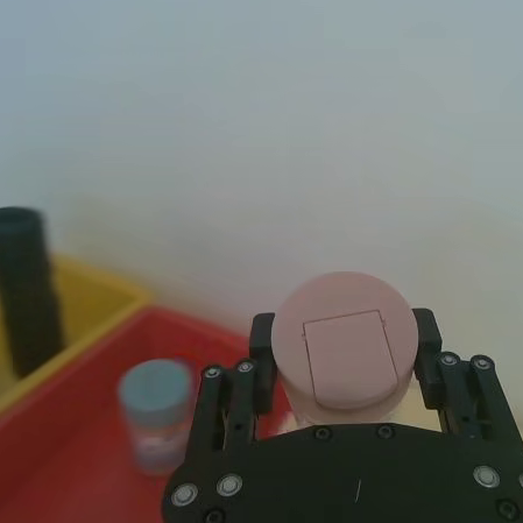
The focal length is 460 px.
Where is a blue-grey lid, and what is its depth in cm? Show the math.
Location: (156, 388)
Endpoints: (155, 360), (155, 426)
Span in the image = 426 - 360 = 66 px
Actual span ≈ 4.8 cm
Depth = focal length × actual span / span in the image = 460 × 4.8 / 66 = 33.5 cm
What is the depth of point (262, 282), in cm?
41.4
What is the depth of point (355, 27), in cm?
29.5
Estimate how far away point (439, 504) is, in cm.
9.3
